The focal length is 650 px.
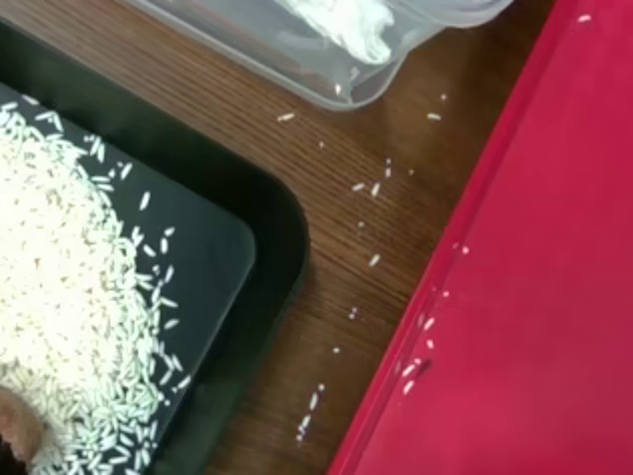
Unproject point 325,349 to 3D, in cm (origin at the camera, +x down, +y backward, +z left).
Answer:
(4.4, -25.6, -0.4)

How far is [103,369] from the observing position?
0.230 m

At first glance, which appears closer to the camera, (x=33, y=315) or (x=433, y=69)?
(x=33, y=315)

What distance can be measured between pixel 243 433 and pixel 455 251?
4.45 inches

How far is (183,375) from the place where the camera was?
0.239 m

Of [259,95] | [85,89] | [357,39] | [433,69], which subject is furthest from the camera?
[433,69]

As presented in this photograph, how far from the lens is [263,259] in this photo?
0.246m

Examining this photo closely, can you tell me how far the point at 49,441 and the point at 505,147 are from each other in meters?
0.214

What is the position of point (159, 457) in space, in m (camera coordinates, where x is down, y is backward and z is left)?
(0.078, -0.233, 0.056)

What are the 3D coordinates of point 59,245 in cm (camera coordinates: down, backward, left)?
(0.3, -22.9, 9.0)

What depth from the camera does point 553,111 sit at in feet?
0.958

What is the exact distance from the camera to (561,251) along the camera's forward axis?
28.7 centimetres

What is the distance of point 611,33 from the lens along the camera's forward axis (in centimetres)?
30.5

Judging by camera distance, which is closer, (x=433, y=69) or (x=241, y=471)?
(x=241, y=471)

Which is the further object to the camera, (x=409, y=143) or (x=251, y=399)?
(x=409, y=143)

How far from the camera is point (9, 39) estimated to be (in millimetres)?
203

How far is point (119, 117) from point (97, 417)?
104 mm

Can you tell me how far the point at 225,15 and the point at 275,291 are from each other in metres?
0.109

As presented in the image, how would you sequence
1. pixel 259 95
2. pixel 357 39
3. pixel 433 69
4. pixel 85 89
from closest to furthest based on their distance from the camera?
pixel 85 89 < pixel 357 39 < pixel 259 95 < pixel 433 69

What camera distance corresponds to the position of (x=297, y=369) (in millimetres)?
252

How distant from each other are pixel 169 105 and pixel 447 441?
173mm

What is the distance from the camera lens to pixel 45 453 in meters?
0.223

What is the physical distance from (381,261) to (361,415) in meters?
0.062
